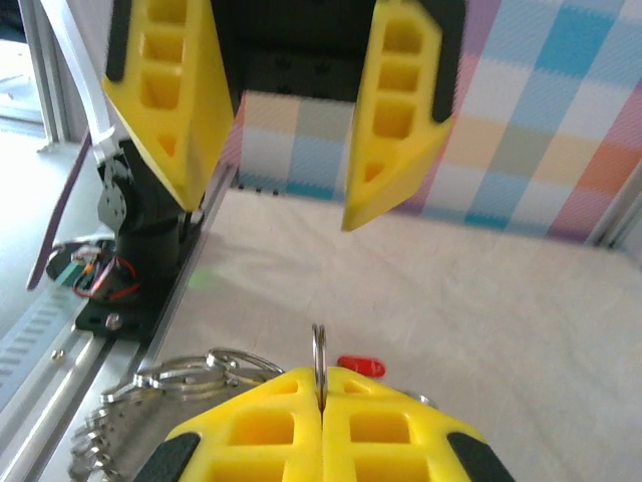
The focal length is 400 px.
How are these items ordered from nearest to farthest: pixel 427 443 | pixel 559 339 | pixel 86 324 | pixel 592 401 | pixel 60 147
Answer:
pixel 427 443 → pixel 86 324 → pixel 592 401 → pixel 559 339 → pixel 60 147

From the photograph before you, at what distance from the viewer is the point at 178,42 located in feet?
0.357

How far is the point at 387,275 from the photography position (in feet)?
1.676

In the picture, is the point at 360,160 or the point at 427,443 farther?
the point at 360,160

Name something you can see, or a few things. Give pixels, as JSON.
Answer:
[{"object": "key", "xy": [359, 365]}]

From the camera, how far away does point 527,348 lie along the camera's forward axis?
1.455ft

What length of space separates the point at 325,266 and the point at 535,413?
0.271m

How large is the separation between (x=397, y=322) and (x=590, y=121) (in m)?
0.518

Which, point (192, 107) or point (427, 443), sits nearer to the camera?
point (427, 443)

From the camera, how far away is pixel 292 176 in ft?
2.333

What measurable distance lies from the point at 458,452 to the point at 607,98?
77.9 centimetres

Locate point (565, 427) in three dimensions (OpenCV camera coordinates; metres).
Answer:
(0.232, 0.172, 0.364)

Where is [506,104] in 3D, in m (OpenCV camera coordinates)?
(0.310, -0.225, 0.640)

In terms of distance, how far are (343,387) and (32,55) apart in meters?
0.727

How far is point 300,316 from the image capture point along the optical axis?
42.2 centimetres

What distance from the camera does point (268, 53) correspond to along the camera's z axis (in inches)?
5.91

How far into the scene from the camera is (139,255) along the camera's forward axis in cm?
38.7

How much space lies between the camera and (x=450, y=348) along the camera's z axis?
0.421 m
